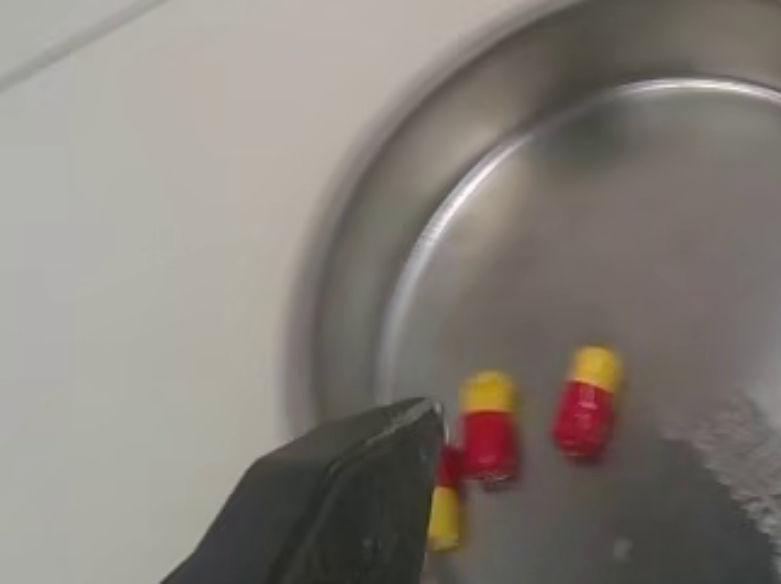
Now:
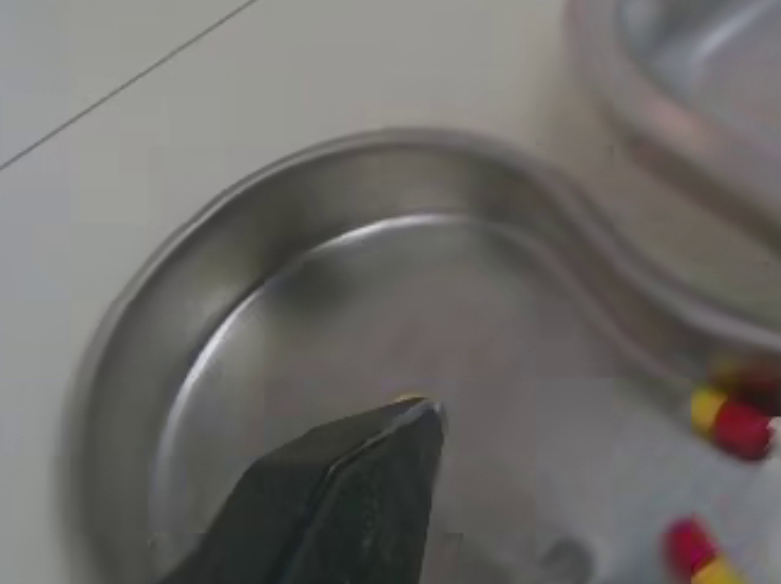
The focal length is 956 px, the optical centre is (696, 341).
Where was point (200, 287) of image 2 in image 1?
[463, 122]
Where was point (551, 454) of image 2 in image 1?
out of view
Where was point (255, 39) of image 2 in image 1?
out of view
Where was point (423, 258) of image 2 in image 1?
[723, 133]
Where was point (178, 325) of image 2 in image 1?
[437, 164]
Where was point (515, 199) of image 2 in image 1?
out of view
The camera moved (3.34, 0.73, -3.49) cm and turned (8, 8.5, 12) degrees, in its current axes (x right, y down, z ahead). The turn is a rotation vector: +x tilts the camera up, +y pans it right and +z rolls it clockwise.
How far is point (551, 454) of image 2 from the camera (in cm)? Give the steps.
In image 1: out of view, so can't triangulate
Depth ≈ 18.7 cm
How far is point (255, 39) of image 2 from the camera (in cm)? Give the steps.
In image 1: out of view, so can't triangulate
Depth ≈ 26.5 cm
